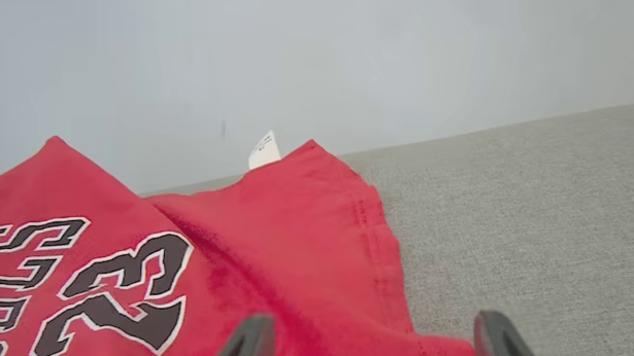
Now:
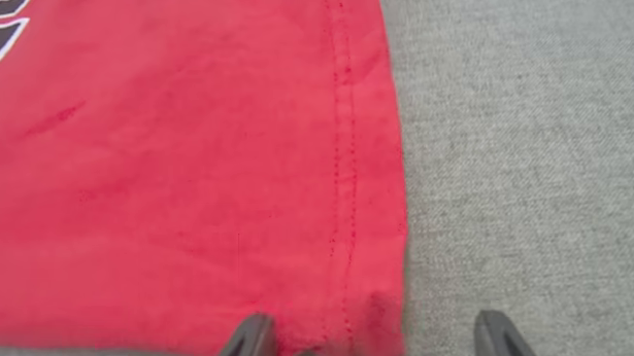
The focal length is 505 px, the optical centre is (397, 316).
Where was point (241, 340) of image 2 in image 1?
on the gripper
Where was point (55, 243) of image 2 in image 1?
out of view
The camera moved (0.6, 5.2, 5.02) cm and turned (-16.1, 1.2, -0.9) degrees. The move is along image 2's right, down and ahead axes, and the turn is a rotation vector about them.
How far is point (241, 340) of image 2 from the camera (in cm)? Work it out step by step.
In image 1: it moves with the camera, so can't triangulate
Depth by eye ≈ 10.0 cm
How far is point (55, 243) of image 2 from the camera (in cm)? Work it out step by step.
In image 1: out of view, so can't triangulate
Depth by eye ≈ 13.5 cm
